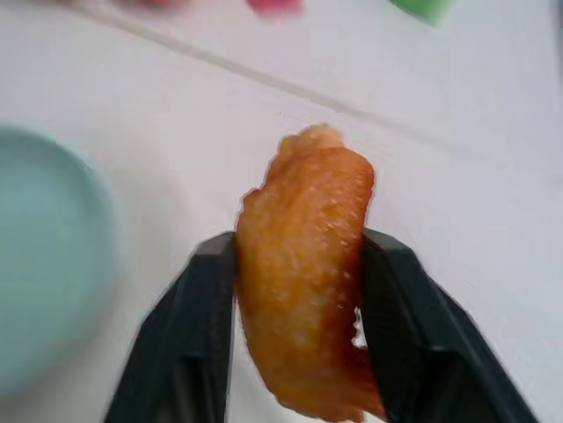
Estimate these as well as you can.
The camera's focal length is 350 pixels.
Not the pixel distance, the real one: how far is the orange fried snack @ (304, 283) from the surface at (186, 270), in inches?
Answer:
From the orange fried snack @ (304, 283) to the surface at (186, 270) it is 1.0 inches.
Looking at this photo, what's the depth of the orange fried snack @ (304, 283), in inches?
Answer:
The estimated depth of the orange fried snack @ (304, 283) from the camera is 3.2 inches.
Please report the distance between the lens and the surface at (252, 348). I need it in inches.
Answer:
The distance between the lens and the surface at (252, 348) is 3.5 inches.
In terms of distance from the camera, does the surface at (230, 270) exceed the surface at (230, 70)?
Answer:
no
Quick sanity check: the surface at (215, 298) more than 1 inch out from the camera?
Answer:
yes
Quick one: depth of the surface at (370, 340), in inches?
Answer:
As far as I can tell, the surface at (370, 340) is 3.1 inches from the camera.
How far off is the surface at (370, 340) from the surface at (215, 298), in inches?
Answer:
The distance separating the surface at (215, 298) and the surface at (370, 340) is roughly 1.5 inches.
